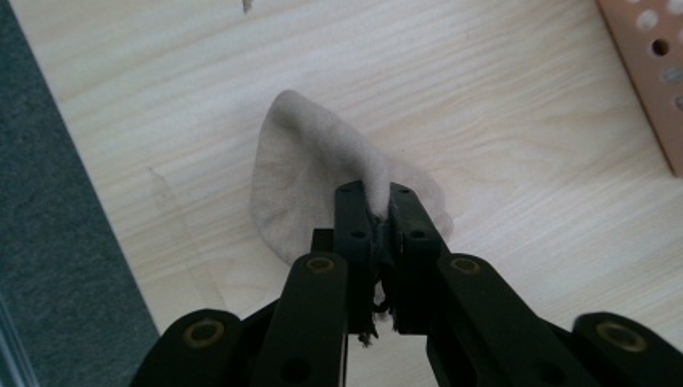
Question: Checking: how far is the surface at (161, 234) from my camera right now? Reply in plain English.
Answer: 18.3 cm.

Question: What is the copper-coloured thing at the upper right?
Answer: A flat piece with rows of round holes

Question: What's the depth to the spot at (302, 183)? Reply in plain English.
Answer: About 16.8 cm.

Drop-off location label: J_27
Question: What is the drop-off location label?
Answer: The drop-off location label is J_27.

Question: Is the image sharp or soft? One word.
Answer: Soft

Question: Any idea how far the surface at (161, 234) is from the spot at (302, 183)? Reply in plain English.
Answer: About 8.2 cm apart.

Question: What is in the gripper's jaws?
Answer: A piece of greyish-beige fabric

